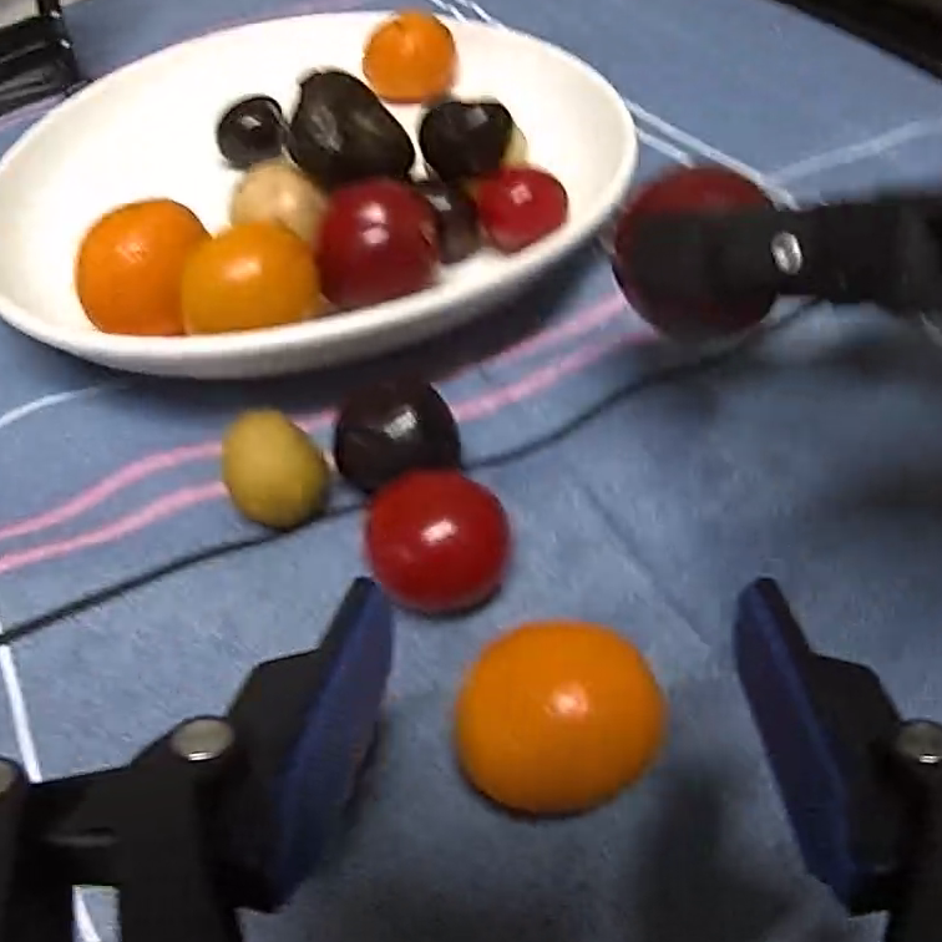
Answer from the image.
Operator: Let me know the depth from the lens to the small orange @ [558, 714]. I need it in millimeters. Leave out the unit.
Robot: 122
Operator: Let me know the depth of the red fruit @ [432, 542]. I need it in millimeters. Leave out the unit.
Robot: 153
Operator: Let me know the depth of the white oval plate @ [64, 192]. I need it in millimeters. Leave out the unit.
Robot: 255
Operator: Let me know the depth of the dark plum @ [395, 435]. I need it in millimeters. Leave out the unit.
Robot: 178
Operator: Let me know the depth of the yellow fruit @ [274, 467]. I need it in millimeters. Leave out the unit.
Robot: 168
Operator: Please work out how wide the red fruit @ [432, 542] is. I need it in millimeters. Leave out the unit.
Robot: 31
